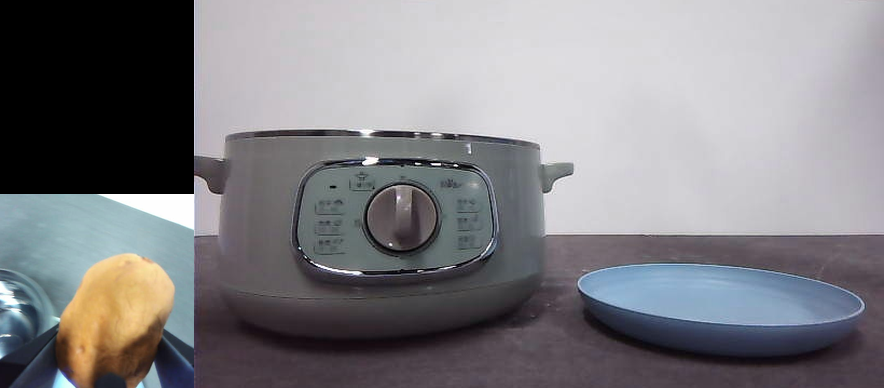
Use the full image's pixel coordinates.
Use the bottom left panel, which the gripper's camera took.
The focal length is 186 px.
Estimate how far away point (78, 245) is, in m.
0.56
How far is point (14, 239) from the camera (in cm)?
54.6
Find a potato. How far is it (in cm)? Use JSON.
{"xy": [114, 322], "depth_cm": 7.9}
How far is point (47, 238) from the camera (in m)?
0.56
